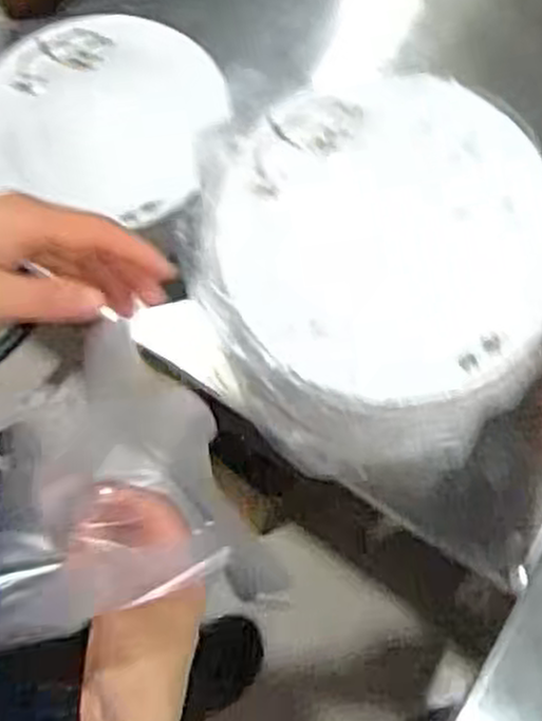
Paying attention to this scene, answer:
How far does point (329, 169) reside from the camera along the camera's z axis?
48.1cm

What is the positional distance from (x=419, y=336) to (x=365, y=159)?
11.1 cm

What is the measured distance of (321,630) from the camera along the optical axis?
136.5cm

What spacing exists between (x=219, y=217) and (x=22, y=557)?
209 mm

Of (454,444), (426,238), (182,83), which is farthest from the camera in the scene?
(182,83)

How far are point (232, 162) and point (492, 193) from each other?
0.504ft

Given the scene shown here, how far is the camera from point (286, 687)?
133.7 cm

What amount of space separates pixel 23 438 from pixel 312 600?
984 millimetres

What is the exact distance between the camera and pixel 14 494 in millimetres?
468

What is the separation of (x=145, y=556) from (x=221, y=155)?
8.75 inches

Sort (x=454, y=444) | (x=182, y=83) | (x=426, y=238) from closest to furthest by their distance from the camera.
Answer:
(x=426, y=238), (x=454, y=444), (x=182, y=83)

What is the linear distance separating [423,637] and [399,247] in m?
0.969

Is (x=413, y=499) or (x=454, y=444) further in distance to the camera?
(x=413, y=499)

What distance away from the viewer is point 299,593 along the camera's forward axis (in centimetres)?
138.0

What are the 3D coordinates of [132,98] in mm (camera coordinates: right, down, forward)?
(-110, -209, 644)

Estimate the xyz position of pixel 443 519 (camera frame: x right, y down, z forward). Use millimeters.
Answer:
(129, 114, 640)

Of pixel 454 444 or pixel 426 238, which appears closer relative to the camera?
pixel 426 238

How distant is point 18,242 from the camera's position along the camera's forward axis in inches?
15.63

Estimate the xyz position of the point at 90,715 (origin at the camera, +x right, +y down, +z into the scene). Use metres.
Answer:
(-0.091, 0.177, 0.473)

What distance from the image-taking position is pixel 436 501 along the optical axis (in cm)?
64.1

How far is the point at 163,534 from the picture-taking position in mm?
466

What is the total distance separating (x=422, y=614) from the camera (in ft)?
4.355
